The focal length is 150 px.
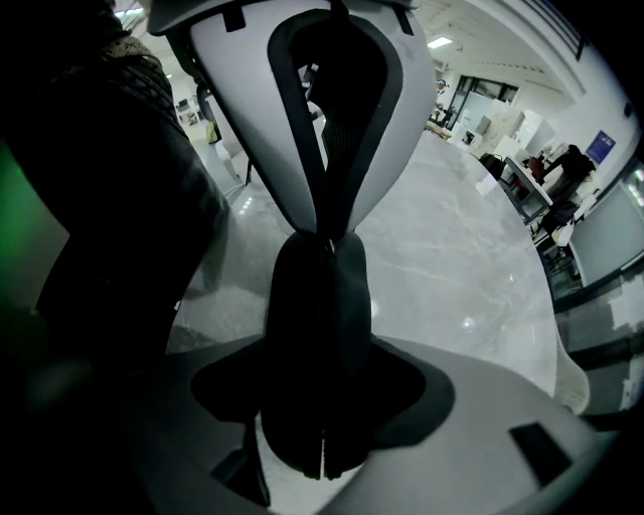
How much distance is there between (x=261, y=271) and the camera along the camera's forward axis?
0.457 feet

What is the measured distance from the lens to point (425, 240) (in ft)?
0.54

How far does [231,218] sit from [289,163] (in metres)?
0.16

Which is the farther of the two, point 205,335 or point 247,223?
point 247,223

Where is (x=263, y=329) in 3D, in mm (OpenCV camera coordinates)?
(-48, 56, 116)

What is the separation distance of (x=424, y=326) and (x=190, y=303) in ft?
0.74

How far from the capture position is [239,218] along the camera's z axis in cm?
16.8

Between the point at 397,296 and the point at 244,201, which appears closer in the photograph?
the point at 397,296

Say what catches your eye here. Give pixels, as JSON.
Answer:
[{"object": "black glasses case", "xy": [322, 291]}]

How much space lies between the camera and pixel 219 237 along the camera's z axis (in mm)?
155

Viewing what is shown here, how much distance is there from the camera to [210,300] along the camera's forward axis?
124 mm

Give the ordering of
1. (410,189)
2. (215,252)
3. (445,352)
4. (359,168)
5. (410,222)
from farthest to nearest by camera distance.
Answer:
(410,189), (410,222), (215,252), (445,352), (359,168)

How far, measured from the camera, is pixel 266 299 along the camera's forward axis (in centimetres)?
12.7

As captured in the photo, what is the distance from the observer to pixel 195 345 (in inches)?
4.08

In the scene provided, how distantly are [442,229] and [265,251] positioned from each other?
0.23 m

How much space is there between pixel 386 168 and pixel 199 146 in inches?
129.23

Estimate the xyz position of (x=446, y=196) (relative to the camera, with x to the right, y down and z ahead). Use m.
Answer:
(0.220, -0.115, 0.211)

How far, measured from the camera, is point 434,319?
0.12m
